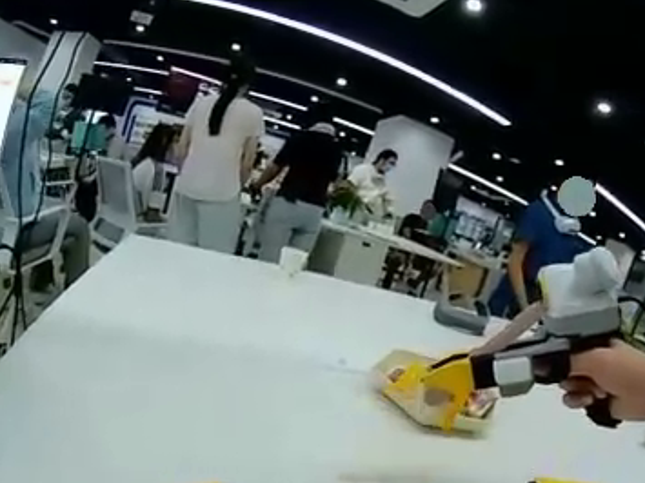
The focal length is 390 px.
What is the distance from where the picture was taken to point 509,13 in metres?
2.318

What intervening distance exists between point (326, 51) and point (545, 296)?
507.7 cm

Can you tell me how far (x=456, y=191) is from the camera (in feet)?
13.838

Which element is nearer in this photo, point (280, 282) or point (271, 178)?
point (280, 282)

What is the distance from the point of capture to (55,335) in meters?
0.420

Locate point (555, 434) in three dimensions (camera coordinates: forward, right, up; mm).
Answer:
(511, 399, -324)

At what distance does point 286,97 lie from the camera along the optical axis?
5.904 metres

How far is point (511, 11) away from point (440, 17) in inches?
26.70

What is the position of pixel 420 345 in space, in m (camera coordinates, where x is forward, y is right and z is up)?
(0.796, 0.213, -0.226)

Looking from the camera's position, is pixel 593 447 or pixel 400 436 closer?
pixel 400 436

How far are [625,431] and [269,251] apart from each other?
7.372ft

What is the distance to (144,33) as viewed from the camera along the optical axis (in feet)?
15.937

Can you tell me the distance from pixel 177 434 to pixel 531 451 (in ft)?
1.607

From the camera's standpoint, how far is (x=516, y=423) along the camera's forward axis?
53.0 cm

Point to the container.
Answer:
(420, 404)

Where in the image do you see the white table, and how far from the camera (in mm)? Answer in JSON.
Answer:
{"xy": [146, 369], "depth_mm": 422}

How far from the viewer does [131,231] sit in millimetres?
1982

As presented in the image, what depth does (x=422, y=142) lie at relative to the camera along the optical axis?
5.640 metres

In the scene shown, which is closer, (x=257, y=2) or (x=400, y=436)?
(x=400, y=436)
